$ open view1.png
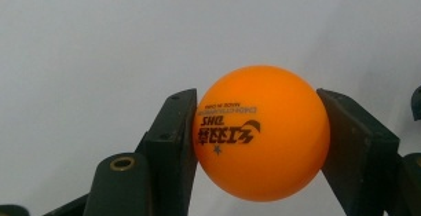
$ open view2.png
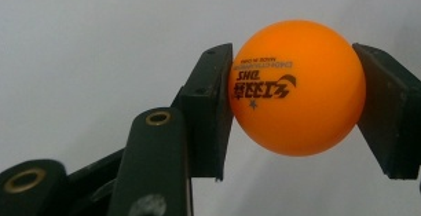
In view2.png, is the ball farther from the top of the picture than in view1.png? no
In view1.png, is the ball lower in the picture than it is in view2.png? yes
